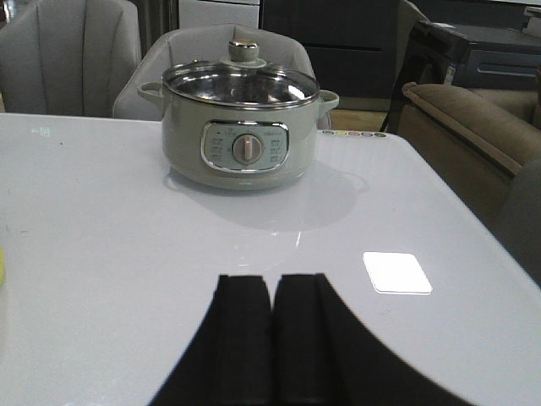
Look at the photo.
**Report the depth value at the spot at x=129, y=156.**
708 millimeters

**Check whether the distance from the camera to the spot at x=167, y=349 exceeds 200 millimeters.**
yes

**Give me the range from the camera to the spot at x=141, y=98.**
917 millimeters

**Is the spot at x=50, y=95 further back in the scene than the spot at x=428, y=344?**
yes

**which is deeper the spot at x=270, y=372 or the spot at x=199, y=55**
the spot at x=199, y=55

